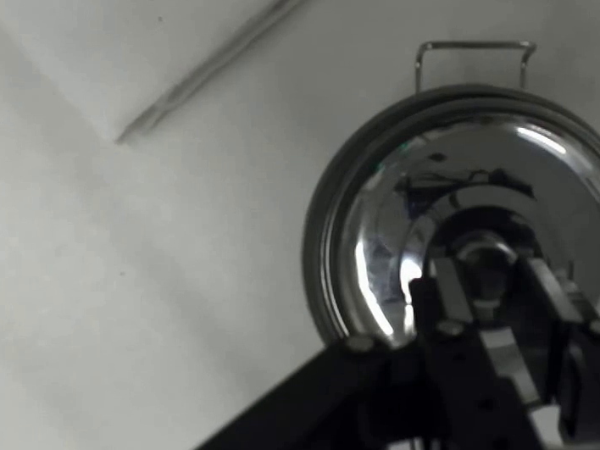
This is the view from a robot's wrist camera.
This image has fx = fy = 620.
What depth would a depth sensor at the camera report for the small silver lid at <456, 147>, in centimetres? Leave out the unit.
18.2
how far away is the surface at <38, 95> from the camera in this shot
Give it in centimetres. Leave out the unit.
22.1
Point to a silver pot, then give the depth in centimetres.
<313, 256>, 19.4 centimeters
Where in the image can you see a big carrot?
No big carrot in this image.
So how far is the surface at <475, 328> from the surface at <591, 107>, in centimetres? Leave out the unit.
11.2
